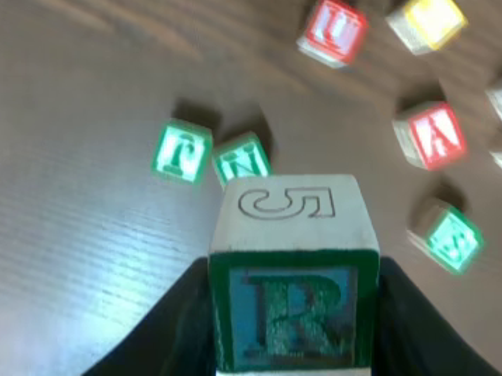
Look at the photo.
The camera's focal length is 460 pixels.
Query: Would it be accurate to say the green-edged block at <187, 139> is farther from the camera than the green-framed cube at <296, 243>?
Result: yes
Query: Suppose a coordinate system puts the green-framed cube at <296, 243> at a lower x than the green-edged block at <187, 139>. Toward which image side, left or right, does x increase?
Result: left
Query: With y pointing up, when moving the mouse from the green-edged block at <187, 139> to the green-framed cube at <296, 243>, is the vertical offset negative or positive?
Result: negative
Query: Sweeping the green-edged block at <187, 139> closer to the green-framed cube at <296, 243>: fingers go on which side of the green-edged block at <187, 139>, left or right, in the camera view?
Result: left
